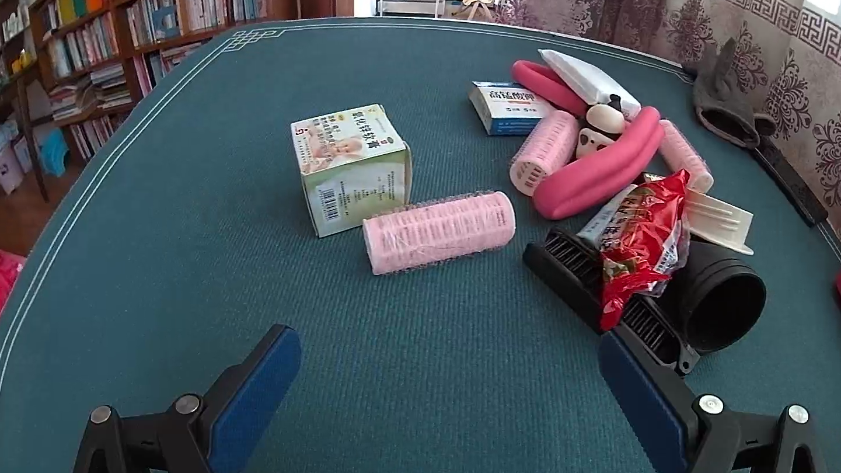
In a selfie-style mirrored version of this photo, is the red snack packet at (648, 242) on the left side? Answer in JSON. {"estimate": "yes"}
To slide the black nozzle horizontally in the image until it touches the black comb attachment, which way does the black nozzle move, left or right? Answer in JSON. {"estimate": "left"}
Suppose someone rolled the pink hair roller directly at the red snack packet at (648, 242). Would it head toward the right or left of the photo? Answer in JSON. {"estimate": "right"}
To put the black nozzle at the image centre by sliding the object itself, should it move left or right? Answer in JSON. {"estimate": "left"}
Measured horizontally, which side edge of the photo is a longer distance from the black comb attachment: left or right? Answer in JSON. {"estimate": "left"}
